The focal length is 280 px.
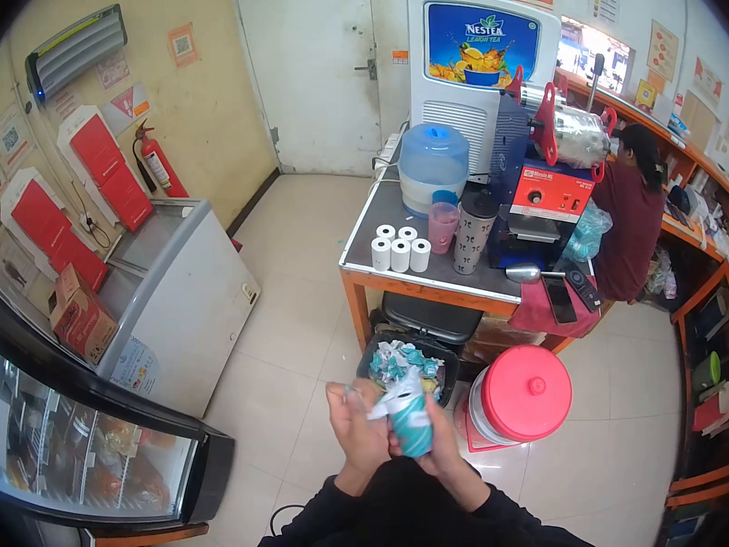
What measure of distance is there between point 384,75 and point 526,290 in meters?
1.661

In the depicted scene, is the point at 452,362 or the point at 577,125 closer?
the point at 577,125

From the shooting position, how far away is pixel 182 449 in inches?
33.23

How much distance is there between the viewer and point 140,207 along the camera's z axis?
3.458 feet

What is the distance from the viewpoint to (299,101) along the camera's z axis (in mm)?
1865

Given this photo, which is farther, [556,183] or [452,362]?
[452,362]

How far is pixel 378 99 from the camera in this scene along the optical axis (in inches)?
67.23

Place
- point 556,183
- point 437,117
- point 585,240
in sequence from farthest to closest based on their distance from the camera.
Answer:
1. point 437,117
2. point 585,240
3. point 556,183

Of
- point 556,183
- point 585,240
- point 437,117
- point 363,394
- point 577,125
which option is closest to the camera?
point 363,394

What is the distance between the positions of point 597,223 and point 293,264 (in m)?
1.716

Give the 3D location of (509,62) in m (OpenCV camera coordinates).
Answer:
(0.402, -0.580, 0.536)

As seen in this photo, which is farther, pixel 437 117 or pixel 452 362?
pixel 452 362

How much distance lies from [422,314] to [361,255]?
361 millimetres

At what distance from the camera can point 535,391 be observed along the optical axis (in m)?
0.691

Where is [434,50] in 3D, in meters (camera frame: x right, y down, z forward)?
(0.197, -0.625, 0.586)

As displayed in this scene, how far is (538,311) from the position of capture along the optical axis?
0.659m

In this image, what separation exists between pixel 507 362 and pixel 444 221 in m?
0.494

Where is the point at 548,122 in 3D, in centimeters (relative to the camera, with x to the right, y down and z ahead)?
(33.7, -27.6, 37.7)

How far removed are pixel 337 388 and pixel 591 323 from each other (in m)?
0.766

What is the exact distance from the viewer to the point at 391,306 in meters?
1.042

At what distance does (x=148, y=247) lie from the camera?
44.99 inches

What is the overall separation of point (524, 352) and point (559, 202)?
518 mm

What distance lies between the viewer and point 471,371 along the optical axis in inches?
48.30
